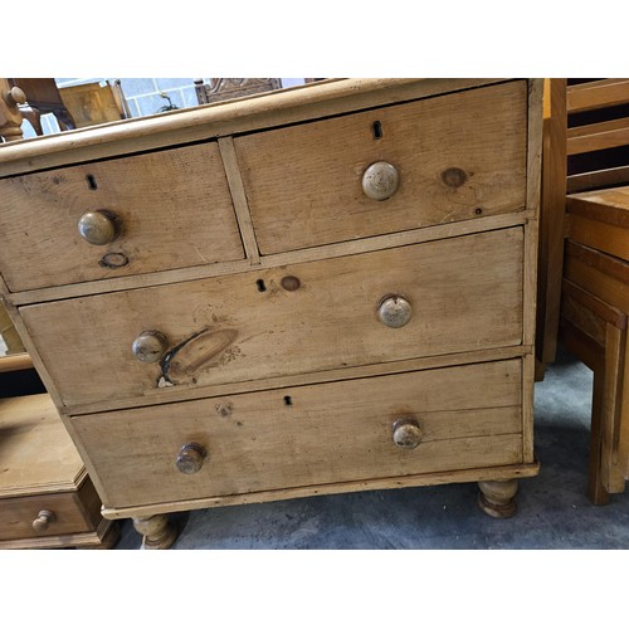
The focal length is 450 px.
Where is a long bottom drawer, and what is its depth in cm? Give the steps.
Pixel: (307, 434)
Opposite edges: (88, 461), (518, 411)
Size in pixels = sqrt((518 - 88)^2 + (461 - 411)^2) = 433 px
Physical size ≈ 82.0 cm
Depth = focal length * physical size / size in pixels = 450 * 82.0 / 433 = 85.2 cm
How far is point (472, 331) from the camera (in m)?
0.759
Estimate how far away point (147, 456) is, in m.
0.871
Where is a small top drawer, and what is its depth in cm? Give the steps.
Pixel: (408, 169)
Opposite edges: (247, 196), (526, 136)
Size in pixels = sqrt((526 - 247)^2 + (196 - 136)^2) = 285 px
Physical size ≈ 43.0 cm
Depth = focal length * physical size / size in pixels = 450 * 43.0 / 285 = 67.9 cm
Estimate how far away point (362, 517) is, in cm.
98.2
